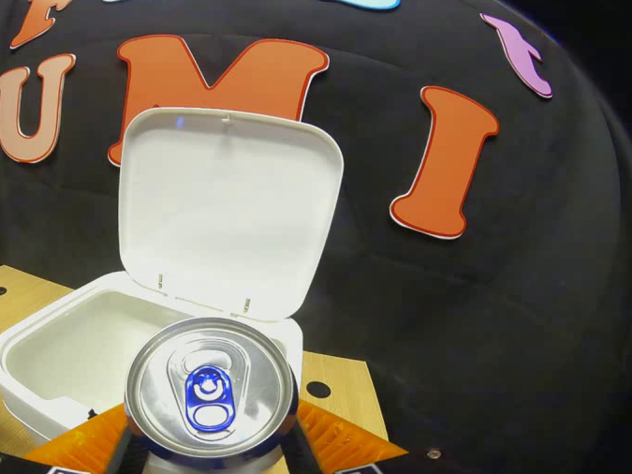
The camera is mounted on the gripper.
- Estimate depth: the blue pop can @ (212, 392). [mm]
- 92 mm.
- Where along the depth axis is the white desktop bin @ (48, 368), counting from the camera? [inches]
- The white desktop bin @ (48, 368) sits about 5.7 in away.
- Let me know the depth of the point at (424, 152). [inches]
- Somewhere near 18.3 in.
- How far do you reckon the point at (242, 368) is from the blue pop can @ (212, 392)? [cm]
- That's roughly 1.6 cm.
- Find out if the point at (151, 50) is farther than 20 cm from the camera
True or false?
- True
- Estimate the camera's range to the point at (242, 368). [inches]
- About 4.1 in from the camera.
